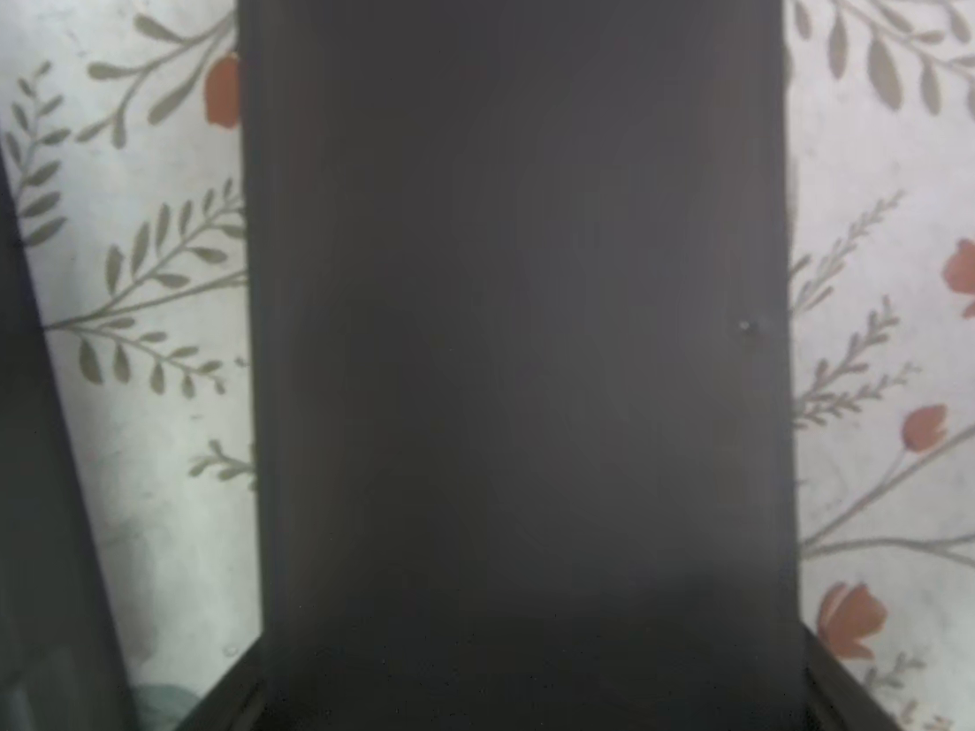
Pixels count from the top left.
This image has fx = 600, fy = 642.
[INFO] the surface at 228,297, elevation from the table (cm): 0.0
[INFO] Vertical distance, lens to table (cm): 10.0
